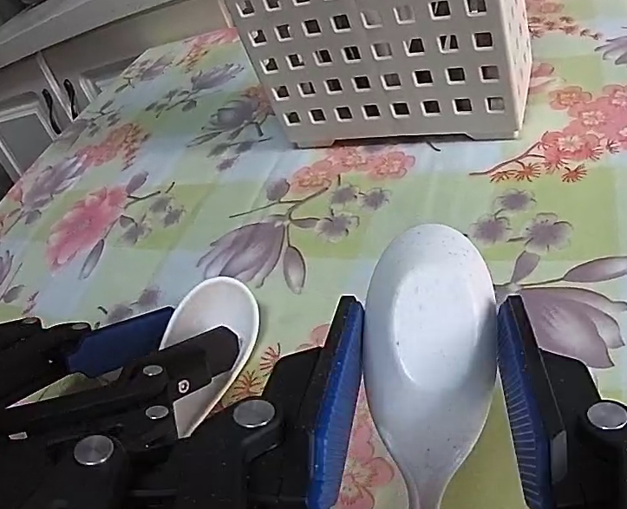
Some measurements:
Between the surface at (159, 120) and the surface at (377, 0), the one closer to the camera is the surface at (377, 0).
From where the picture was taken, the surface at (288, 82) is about 283 mm away.
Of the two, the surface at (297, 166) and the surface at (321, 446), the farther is the surface at (297, 166).
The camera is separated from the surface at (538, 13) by 345 mm.
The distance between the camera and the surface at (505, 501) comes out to 145 mm.
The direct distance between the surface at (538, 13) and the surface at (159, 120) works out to 323 mm.
